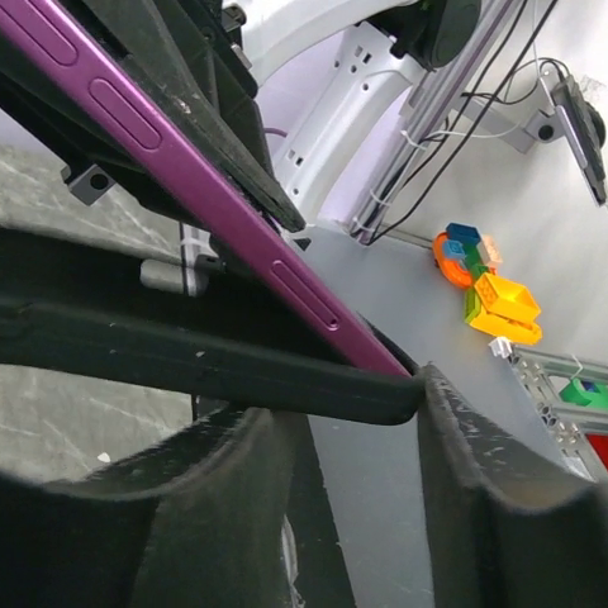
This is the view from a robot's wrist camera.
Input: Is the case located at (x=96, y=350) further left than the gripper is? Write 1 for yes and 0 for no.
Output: 1
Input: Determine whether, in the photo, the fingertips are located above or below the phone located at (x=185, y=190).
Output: below
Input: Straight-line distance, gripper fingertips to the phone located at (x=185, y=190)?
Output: 71 millimeters
